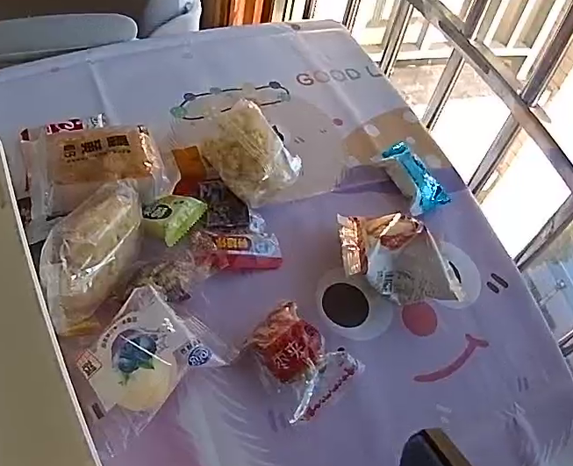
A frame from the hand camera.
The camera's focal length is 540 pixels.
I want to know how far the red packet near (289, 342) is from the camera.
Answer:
Roughly 0.377 m
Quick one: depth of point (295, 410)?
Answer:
Roughly 0.379 m
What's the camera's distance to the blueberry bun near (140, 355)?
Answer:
Roughly 0.333 m
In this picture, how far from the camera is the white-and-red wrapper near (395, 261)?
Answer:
Roughly 0.421 m
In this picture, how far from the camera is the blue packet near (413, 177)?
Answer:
Roughly 0.501 m
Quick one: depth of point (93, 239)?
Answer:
Roughly 0.346 m
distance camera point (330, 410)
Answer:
Roughly 0.386 m
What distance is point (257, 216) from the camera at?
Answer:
Roughly 0.468 m
